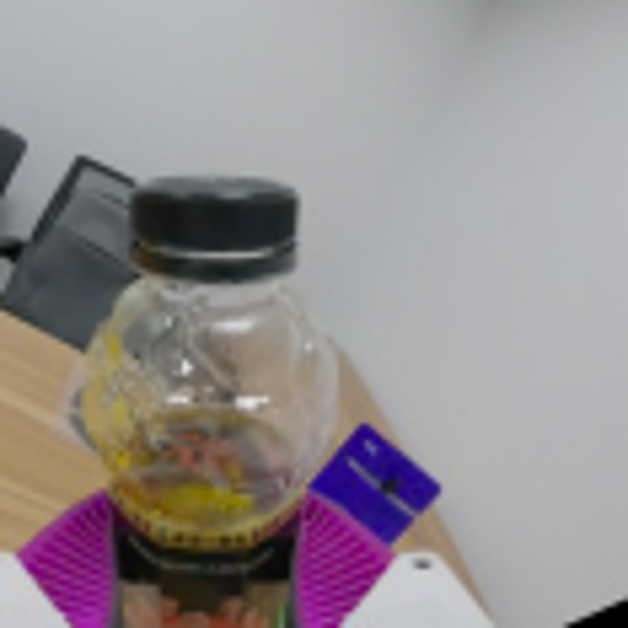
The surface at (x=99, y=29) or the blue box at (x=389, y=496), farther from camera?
The surface at (x=99, y=29) is deeper.
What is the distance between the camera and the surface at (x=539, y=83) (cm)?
123.8 centimeters from the camera.
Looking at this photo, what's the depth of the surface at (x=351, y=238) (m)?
About 1.807 meters from the camera.
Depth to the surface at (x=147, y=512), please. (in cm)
9.1 centimeters, roughly.
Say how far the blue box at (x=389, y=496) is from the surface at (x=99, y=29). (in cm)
164.2 centimeters or so.
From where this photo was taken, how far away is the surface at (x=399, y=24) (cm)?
156.7 centimeters, roughly.
